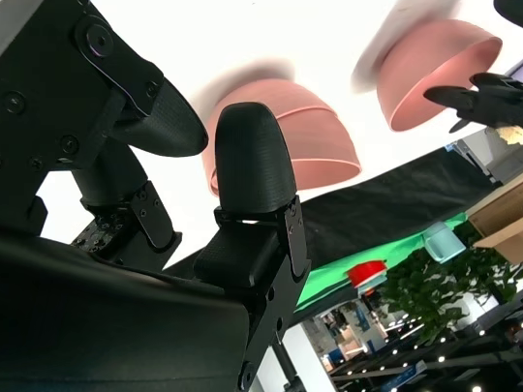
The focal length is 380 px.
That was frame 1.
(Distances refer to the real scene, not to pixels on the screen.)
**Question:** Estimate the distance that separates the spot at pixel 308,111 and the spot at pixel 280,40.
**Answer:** 0.06 m.

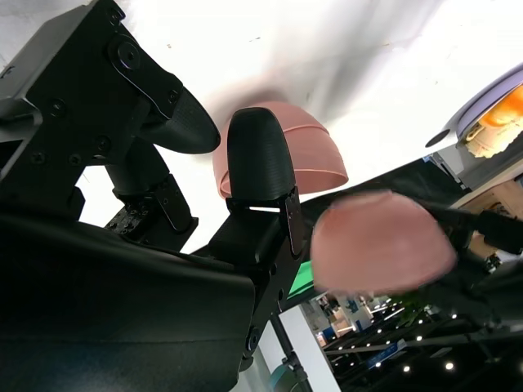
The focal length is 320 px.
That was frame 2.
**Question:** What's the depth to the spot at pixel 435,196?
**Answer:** 1.04 m.

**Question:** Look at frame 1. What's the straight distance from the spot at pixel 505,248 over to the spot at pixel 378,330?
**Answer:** 3.65 m.

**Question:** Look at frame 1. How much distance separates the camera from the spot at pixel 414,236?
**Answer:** 0.98 m.

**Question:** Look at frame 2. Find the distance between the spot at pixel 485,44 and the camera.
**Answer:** 0.45 m.

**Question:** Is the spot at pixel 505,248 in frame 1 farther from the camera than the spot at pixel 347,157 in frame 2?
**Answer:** Yep.

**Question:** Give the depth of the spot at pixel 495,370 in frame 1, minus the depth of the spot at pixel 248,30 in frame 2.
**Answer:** 4.19 m.

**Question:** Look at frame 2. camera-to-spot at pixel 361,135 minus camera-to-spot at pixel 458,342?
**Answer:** -3.99 m.

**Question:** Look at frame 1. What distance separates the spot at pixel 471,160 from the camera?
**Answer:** 1.11 m.

